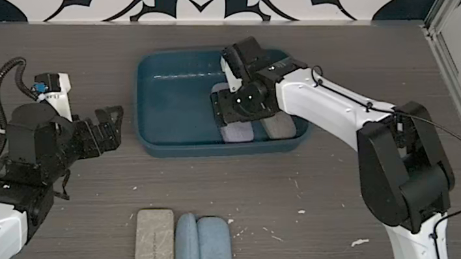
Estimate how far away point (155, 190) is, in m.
0.954
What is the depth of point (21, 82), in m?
0.707
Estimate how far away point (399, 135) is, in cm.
62.0
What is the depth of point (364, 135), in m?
0.572
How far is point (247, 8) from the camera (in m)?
1.243
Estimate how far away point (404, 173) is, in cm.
57.2
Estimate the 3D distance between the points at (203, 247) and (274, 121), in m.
0.300
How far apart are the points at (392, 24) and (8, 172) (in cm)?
102.1
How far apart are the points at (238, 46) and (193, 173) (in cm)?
29.9
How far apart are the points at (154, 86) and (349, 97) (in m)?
0.526
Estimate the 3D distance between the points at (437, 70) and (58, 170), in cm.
93.7
